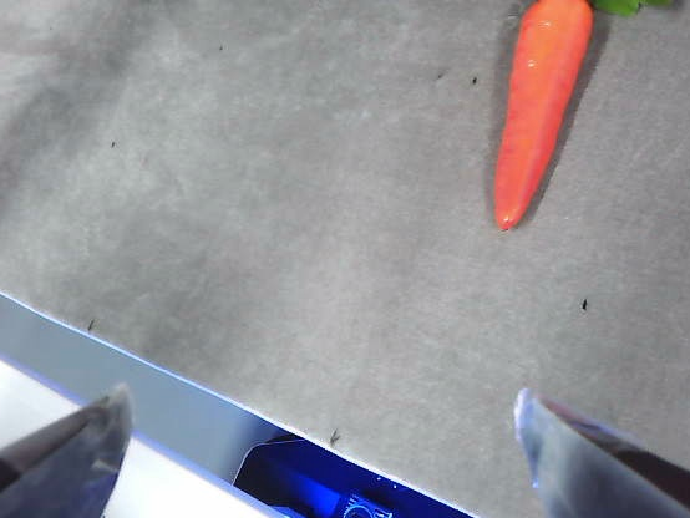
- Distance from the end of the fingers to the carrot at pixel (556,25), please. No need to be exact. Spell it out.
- twenty-nine centimetres
